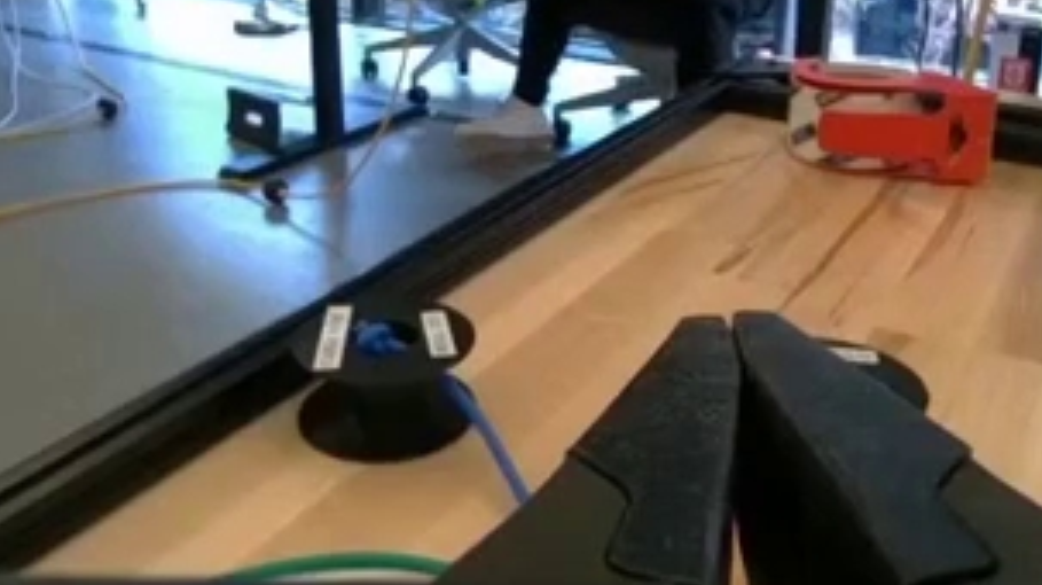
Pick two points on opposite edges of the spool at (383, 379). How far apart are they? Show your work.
True span ≈ 6.2 cm
Edge pixels: (383, 304), (383, 462)
Span in pixels = 462 − 304 = 158 px
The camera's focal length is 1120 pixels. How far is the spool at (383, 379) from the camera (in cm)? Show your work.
Distance = focal length × true span / span in pixels = 1120 × 6.2 / 158 = 43.9 cm
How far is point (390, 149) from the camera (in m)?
3.277
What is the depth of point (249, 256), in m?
2.584
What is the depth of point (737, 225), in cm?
63.3
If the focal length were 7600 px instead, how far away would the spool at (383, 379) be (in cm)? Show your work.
Distance = focal length × true span / span in pixels = 7600 × 6.2 / 158 = 298.2 cm
